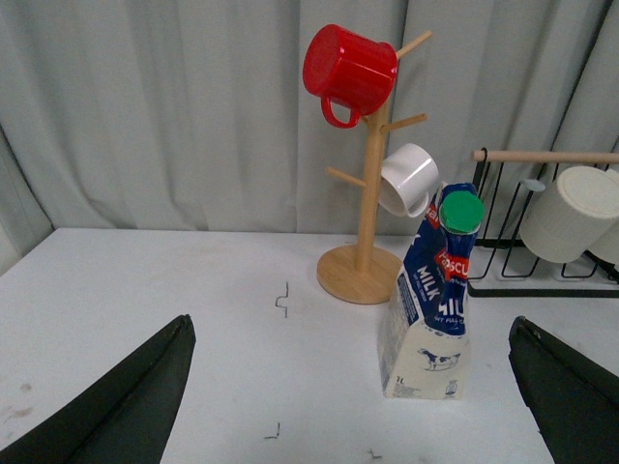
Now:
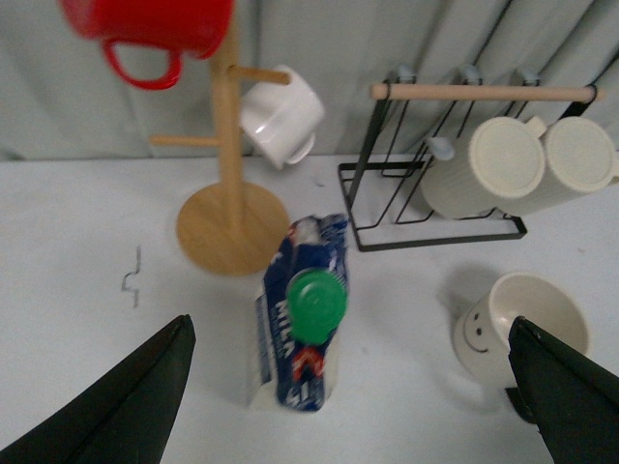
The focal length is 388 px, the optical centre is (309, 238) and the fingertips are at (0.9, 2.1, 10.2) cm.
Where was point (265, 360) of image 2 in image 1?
[411, 308]
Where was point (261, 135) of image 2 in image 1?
[395, 182]
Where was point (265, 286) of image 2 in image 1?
[405, 265]
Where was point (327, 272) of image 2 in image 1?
[468, 191]
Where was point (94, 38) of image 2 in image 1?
[320, 93]
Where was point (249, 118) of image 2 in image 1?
[387, 171]
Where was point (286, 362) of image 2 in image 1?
[430, 303]
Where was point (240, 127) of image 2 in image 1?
[381, 176]
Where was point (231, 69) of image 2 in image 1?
[383, 127]
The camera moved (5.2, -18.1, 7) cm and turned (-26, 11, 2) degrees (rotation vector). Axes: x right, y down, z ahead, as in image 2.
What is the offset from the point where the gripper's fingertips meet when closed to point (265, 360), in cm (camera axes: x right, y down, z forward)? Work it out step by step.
Match in image 1: (411, 308)
Lens distortion: small
Corrected for the turn = (411, 308) rotated by (26, -11, -2) degrees = (334, 126)
Disparity in y = 126 − 360 = -234 px
Pixels from centre = 126 − 238 = -112 px
Depth = (focal length × move down − pixels from centre × move ahead) / disparity = (388 × (-18.1) − (-112) × 7) / (-234) = (-7022.8 − (-784)) / (-234) = -6238.8 / (-234) = 26.7 cm
Right of the camera = (x − centre x) × depth / focal length = (265 − 309) × 26.7 / 388 = -3.0 cm
Down from the camera = (y − centre y) × depth / focal length = (360 − 238) × 26.7 / 388 = 8.4 cm
From the fingertips = (right, down, depth) − fingertips = (-3.0, 8.4, 26.7) − (0.9, 2.1, 10.2) = (-3.9, 6.3, 16.5) cm
Would the fingertips close on that exact spot? no
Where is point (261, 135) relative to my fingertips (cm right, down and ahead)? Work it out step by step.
Match in image 1: (395, 182)
Lens distortion: small
Corrected for the turn = (395, 182) rotated by (26, -11, -2) degrees = (321, -24)
Disparity in y = -24 − 135 = -159 px
Pixels from centre = -24 − 238 = -262 px
Depth = (focal length × move down − pixels from centre × move ahead) / disparity = (388 × (-18.1) − (-262) × 7) / (-159) = (-7022.8 − (-1834)) / (-159) = -5188.8 / (-159) = 32.6 cm
Right of the camera = (x − centre x) × depth / focal length = (261 − 309) × 32.6 / 388 = -4.0 cm
Down from the camera = (y − centre y) × depth / focal length = (135 − 238) × 32.6 / 388 = -8.7 cm
From the fingertips = (right, down, depth) − fingertips = (-4.0, -8.7, 32.6) − (0.9, 2.1, 10.2) = (-4.9, -10.8, 22.4) cm
Would the fingertips close on that exact spot? no
